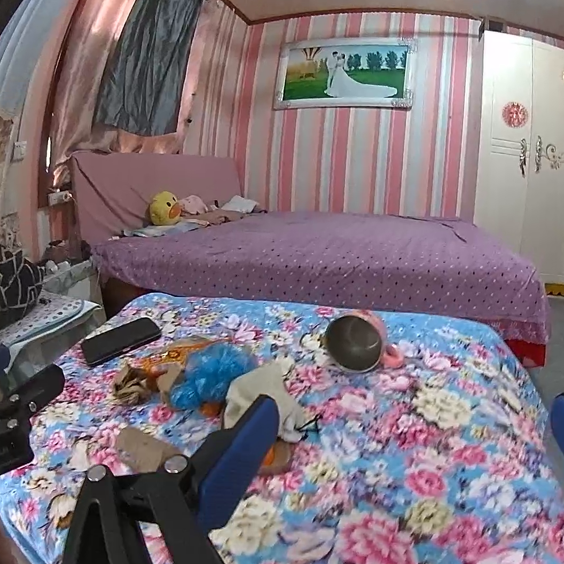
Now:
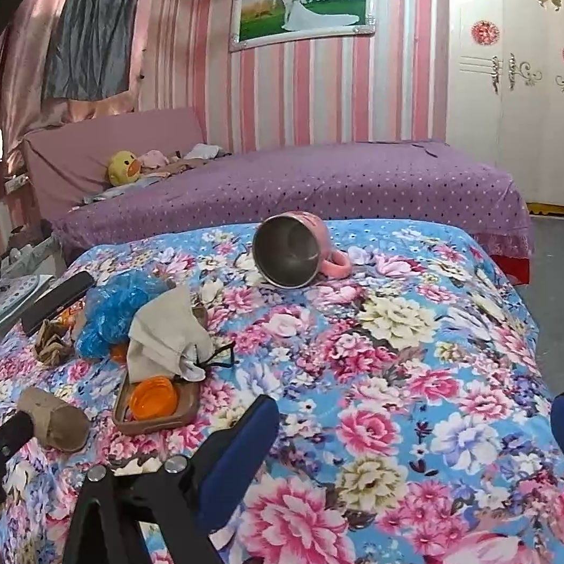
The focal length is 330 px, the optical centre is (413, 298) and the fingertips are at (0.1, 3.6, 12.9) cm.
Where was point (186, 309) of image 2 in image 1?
[279, 384]
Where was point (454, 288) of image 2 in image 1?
[485, 383]
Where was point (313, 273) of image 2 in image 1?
[375, 363]
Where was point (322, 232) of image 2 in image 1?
[383, 330]
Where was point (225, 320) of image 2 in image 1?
[303, 393]
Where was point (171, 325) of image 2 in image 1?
[269, 396]
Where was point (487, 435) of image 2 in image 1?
[506, 488]
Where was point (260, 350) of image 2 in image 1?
[338, 421]
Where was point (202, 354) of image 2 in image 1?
[298, 422]
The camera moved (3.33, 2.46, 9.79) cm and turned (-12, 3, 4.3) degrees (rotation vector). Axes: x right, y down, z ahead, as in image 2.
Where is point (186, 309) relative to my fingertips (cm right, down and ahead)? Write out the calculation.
Same point in image 1: (279, 384)
Lens distortion: too large to triangulate
Depth ≈ 22.0 cm
Right of the camera ≈ -18.3 cm
Down from the camera ≈ 0.9 cm
Offset = (right, down, depth) - fingertips = (-18.3, 0.9, 22.0) - (0.1, 3.6, 12.9) = (-18.4, -2.7, 9.1) cm
If I closed now, would that point be between the fingertips? no
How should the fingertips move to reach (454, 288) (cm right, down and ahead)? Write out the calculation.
Same point in image 1: (485, 383)
Lens distortion: too large to triangulate
Depth ≈ 32.4 cm
Right of the camera = (x - centre x) · depth / focal length = (454 - 413) · 32.4 / 330 = 4.0 cm
Down from the camera = (y - centre y) · depth / focal length = (288 - 298) · 32.4 / 330 = -1.0 cm
Offset = (right, down, depth) - fingertips = (4.0, -1.0, 32.4) - (0.1, 3.6, 12.9) = (3.9, -4.6, 19.5) cm
If I closed now, would that point be between the fingertips? no
